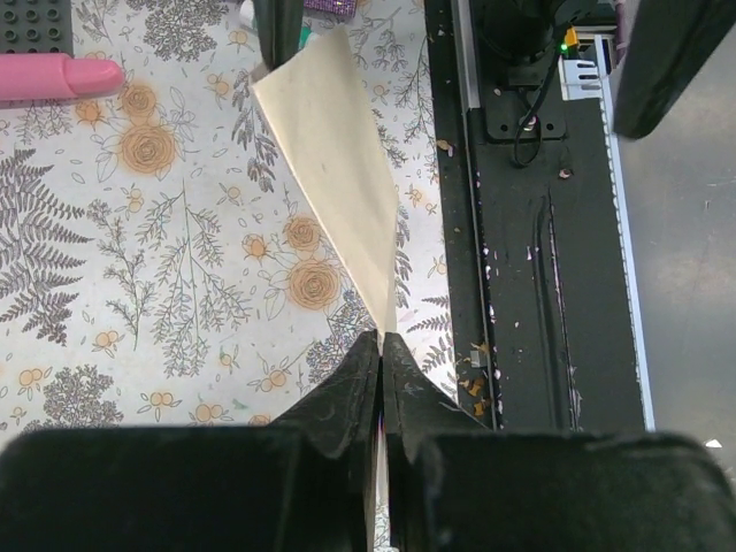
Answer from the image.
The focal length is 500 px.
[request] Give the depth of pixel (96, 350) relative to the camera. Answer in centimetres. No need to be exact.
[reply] 38 centimetres
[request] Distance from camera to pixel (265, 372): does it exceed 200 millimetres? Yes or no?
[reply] Yes
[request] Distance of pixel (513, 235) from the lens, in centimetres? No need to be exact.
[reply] 41 centimetres
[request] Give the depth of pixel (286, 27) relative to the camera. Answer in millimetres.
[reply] 105 millimetres
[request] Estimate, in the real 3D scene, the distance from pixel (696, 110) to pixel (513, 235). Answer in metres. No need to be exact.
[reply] 0.21 metres
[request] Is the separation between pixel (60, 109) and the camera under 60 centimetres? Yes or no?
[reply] Yes
